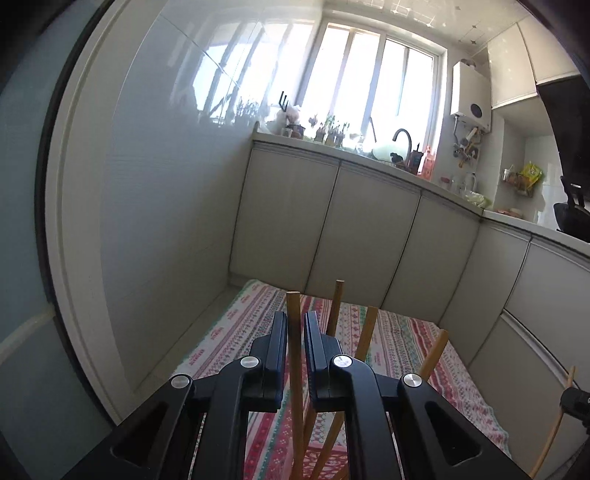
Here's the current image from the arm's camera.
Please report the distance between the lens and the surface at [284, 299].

Roughly 55.5 cm.

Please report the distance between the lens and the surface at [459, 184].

Roughly 122.2 cm.

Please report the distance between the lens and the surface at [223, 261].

Roughly 102.8 cm.

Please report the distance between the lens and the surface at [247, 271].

Roughly 112.4 cm.

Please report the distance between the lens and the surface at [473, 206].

Roughly 86.6 cm.

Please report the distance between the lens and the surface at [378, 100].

Roughly 133.9 cm.

